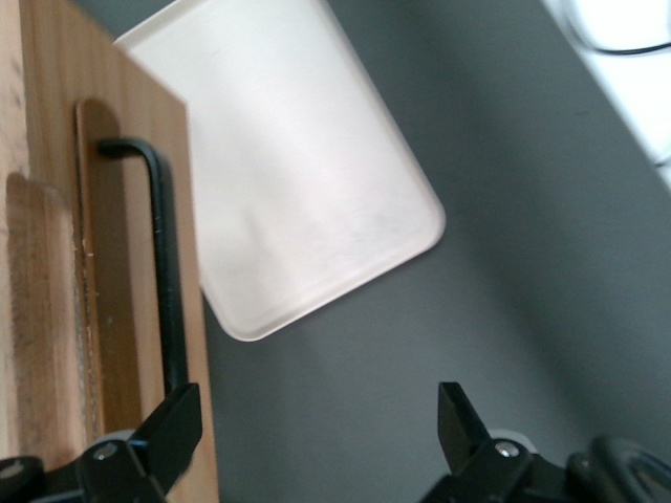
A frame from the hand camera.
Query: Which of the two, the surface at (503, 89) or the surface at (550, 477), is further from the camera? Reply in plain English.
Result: The surface at (503, 89) is more distant.
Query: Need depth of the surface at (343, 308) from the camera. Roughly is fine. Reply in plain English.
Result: The surface at (343, 308) sits about 45 cm away.
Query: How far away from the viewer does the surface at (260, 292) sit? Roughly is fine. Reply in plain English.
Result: About 46 cm.
